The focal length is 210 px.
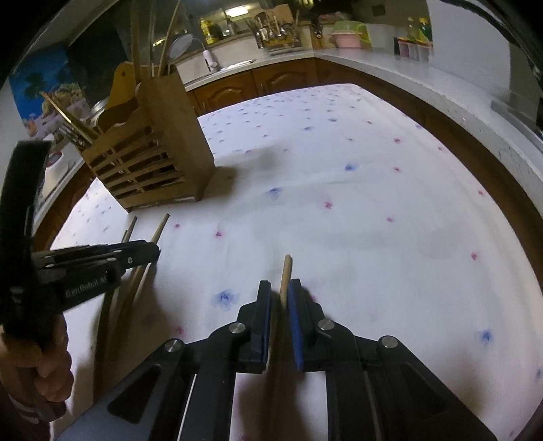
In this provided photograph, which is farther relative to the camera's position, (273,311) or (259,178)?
(259,178)

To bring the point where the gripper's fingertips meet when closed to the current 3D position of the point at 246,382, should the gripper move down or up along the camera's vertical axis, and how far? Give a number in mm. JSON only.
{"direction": "down", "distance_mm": 46}

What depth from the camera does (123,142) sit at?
15.0cm

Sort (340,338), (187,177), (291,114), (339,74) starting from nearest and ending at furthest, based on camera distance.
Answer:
(340,338), (187,177), (291,114), (339,74)

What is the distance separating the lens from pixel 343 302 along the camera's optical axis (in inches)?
4.32

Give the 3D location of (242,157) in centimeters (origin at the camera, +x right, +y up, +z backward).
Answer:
(-4.0, 9.1, -23.7)

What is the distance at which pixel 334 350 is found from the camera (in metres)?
0.06

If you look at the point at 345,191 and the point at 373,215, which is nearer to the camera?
the point at 373,215

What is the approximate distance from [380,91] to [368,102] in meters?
0.16

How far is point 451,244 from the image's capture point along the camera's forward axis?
0.349ft

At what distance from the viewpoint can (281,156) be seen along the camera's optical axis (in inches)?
8.51

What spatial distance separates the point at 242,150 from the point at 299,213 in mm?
140

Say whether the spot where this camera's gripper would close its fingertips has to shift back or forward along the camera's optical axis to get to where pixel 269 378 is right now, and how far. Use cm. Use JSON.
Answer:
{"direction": "back", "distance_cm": 3.6}

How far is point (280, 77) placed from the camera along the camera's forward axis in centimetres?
89.6

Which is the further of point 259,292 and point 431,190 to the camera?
point 431,190

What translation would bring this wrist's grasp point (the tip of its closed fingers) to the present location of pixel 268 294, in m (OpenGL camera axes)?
(-0.005, 0.005, 0.024)

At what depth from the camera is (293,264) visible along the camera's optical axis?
0.438ft

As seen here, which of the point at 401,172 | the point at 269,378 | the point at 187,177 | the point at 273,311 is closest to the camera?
the point at 269,378

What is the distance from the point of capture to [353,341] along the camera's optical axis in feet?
0.22

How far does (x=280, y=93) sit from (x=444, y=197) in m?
0.43

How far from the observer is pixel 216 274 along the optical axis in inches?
5.65

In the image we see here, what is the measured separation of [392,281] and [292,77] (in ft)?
3.83

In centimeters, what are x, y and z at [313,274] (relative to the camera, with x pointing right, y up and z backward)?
(2.3, -2.5, -12.6)

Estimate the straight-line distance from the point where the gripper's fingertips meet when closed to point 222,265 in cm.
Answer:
4.6

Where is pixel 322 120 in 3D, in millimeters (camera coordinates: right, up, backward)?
(65, 155, -254)

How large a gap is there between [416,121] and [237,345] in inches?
16.05

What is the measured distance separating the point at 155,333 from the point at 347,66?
763mm
